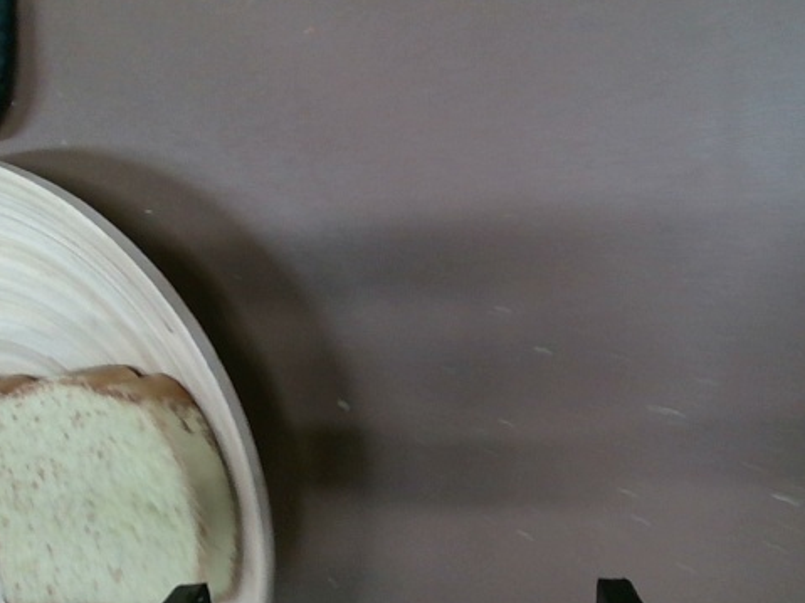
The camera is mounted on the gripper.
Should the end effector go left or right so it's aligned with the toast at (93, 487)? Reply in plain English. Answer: For alignment with the toast at (93, 487), the direction of travel is left.
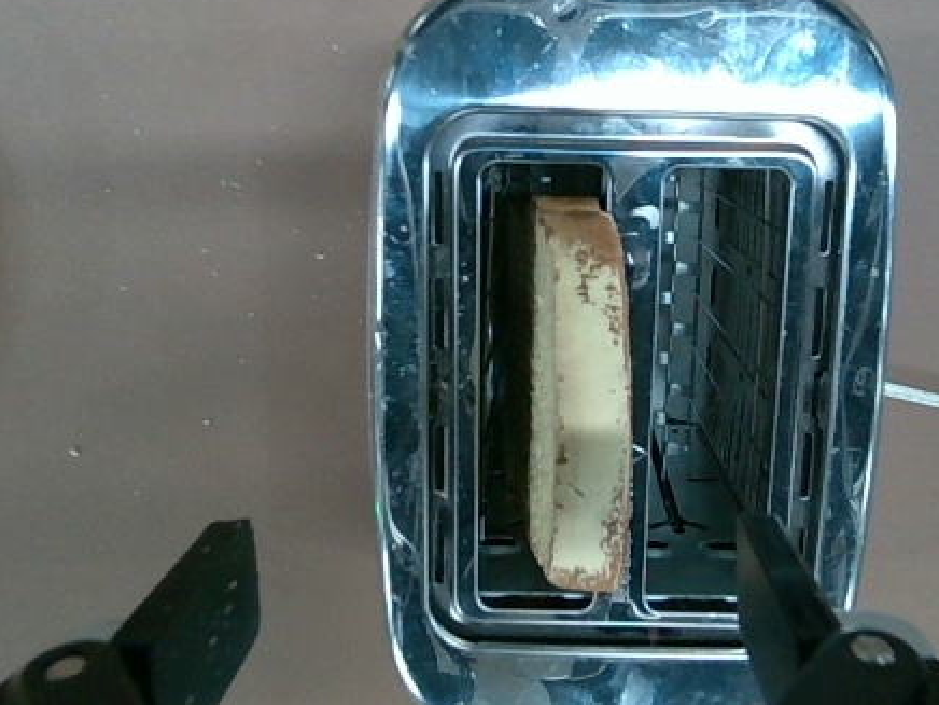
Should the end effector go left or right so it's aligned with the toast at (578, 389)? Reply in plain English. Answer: For alignment with the toast at (578, 389), the direction of travel is right.
